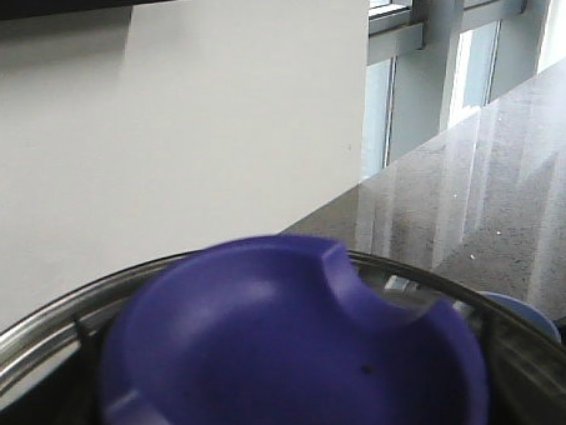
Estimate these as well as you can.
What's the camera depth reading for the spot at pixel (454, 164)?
Maybe 37.8 in.
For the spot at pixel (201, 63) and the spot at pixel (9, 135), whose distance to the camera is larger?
The spot at pixel (201, 63) is further.
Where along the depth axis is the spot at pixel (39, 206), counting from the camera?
Close to 18.8 in.
